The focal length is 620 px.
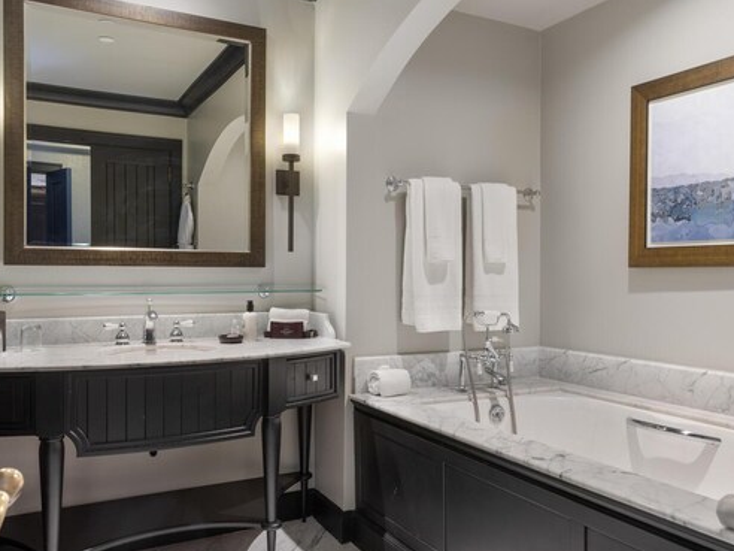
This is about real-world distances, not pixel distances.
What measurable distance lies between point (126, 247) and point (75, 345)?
1.48ft

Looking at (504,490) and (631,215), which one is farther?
(631,215)

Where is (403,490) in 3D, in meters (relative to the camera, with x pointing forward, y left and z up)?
(2.38, -0.14, -0.82)

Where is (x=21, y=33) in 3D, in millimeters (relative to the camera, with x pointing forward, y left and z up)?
(2489, 1350, 945)

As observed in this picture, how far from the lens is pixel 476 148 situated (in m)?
3.15

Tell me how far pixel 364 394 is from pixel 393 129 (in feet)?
4.00

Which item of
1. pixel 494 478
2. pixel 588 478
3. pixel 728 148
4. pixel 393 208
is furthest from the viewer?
pixel 393 208

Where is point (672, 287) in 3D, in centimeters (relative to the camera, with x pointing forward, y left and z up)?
(265, -131, -5)

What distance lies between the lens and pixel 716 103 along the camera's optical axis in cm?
248

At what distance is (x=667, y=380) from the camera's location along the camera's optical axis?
2.63m

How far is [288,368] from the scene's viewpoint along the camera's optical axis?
93.4 inches

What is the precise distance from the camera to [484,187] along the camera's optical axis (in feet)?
9.77

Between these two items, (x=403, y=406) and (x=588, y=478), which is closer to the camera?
(x=588, y=478)

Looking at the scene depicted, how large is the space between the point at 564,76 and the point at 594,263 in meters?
0.99

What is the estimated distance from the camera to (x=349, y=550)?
2627mm

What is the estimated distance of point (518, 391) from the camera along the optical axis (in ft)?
9.56

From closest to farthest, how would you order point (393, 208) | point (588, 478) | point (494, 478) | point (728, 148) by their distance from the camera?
point (588, 478) < point (494, 478) < point (728, 148) < point (393, 208)

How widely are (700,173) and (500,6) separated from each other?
4.16 ft

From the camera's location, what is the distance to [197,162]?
9.23 feet

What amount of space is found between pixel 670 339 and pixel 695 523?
1.52 m

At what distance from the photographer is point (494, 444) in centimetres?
192

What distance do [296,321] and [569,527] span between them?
150 cm

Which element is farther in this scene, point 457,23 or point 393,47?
point 457,23
